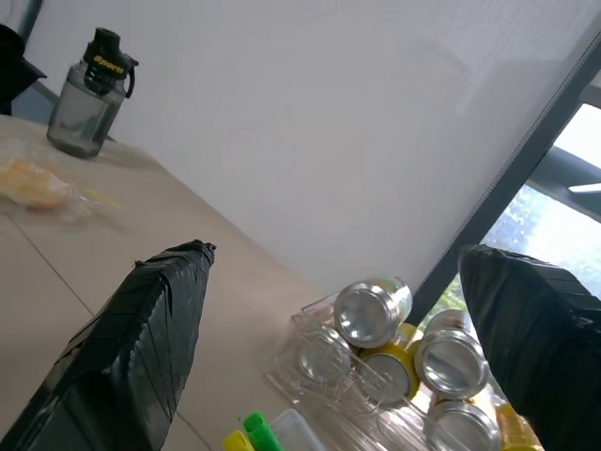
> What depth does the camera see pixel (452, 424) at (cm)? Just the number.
29.4
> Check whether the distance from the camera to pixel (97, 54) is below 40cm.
No.
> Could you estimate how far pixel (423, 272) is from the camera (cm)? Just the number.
69.1
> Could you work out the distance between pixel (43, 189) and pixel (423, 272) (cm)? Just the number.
59.9
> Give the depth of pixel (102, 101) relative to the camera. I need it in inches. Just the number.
21.4
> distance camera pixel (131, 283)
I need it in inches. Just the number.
2.8
